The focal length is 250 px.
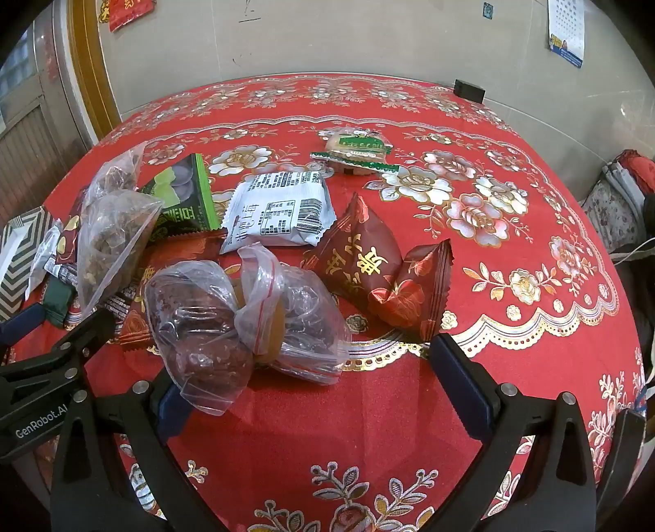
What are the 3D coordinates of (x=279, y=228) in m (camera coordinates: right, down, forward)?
(-0.024, -0.021, 0.134)

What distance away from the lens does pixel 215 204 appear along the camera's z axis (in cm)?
17.4

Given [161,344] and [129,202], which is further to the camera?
[129,202]

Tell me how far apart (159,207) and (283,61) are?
56.1 centimetres

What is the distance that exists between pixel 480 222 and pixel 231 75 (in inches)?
24.82

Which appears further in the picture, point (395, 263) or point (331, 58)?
point (331, 58)

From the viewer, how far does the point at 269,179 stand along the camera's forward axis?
15.7 centimetres

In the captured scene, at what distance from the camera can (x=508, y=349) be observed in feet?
0.36

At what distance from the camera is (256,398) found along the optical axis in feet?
0.33

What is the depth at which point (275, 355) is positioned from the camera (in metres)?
0.08

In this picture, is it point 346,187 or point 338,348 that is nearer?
point 338,348

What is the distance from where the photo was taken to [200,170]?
145mm

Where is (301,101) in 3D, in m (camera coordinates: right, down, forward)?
(-0.033, -0.240, 0.307)

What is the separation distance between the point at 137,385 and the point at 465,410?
4.53 inches

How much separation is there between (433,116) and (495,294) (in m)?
0.29

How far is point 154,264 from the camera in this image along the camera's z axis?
0.11 meters

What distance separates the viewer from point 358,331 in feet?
0.39

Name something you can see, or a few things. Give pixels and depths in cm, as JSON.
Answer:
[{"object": "small green-trimmed biscuit pack", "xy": [356, 152], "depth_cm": 17.2}, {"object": "green-and-black packet", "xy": [184, 201], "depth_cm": 13.4}, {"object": "white labelled packet", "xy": [283, 213], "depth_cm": 13.9}]
